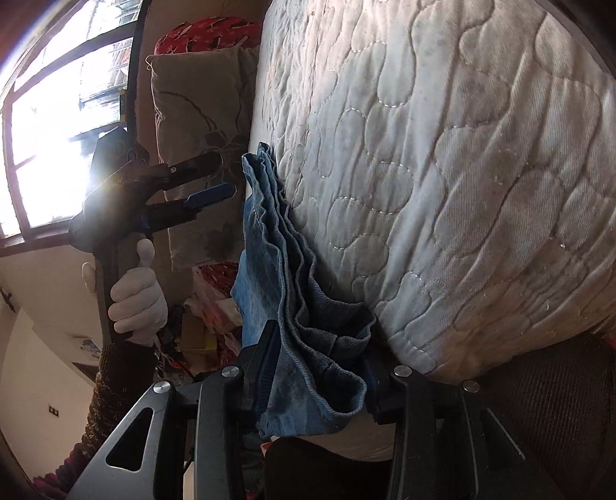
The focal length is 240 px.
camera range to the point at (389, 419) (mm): 63
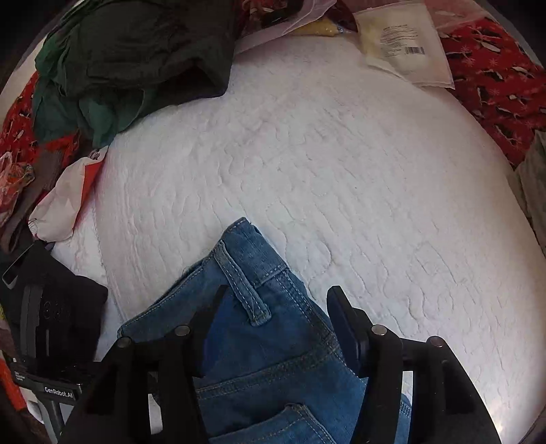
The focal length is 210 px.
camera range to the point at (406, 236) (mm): 140
